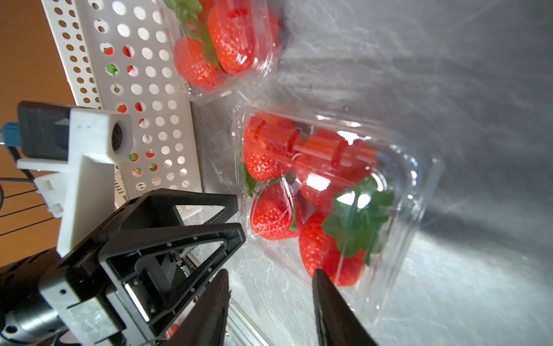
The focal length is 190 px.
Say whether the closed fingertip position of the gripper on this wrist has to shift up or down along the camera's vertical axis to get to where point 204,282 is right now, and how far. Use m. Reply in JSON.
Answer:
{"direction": "down", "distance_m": 0.025}

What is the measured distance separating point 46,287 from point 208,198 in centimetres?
10.8

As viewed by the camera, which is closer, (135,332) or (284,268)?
(135,332)

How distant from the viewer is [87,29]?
0.489ft

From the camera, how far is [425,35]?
0.080 m

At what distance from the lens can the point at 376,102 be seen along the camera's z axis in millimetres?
98

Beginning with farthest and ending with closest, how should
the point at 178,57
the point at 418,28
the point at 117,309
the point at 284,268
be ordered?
the point at 284,268, the point at 178,57, the point at 117,309, the point at 418,28

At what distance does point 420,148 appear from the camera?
91 mm

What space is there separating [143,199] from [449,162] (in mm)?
205

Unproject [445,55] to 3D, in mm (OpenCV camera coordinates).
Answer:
(70, -42, 78)

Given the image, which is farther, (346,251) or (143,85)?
(143,85)

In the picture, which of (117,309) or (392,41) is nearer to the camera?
(392,41)

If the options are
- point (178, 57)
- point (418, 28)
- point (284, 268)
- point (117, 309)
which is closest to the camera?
point (418, 28)

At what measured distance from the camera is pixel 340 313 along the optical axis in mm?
66

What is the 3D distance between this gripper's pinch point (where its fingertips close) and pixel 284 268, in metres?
0.101

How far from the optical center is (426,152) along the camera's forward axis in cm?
9.0

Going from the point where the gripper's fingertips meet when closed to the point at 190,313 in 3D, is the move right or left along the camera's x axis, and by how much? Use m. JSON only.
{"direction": "left", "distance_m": 0.029}

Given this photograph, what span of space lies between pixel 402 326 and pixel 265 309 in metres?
0.158

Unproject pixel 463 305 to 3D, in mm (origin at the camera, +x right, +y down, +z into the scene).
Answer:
(95, 63, 95)

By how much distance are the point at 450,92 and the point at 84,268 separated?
0.203m

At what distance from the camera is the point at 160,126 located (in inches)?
8.36

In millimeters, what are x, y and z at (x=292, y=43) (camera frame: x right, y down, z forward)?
(13, -72, 121)

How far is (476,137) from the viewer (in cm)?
7.8

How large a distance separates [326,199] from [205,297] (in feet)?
0.217

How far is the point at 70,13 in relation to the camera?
0.981ft

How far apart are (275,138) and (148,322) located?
5.19 inches

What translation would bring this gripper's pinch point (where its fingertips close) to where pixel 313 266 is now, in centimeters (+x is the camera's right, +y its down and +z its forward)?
(2.4, 0.2, 1.6)
